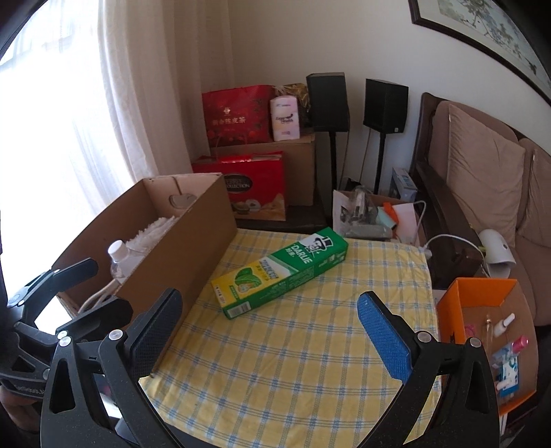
Please work out how wide the green Darlie toothpaste carton is. (Unit: cm) Answer: 6.6 centimetres
What's the range from the camera to the cardboard box at pixel (299, 165)? (Unit: cm) Answer: 72.1 centimetres
What's the distance from my viewpoint to the green Darlie toothpaste carton? (Unit: cm) Answer: 30.8 centimetres
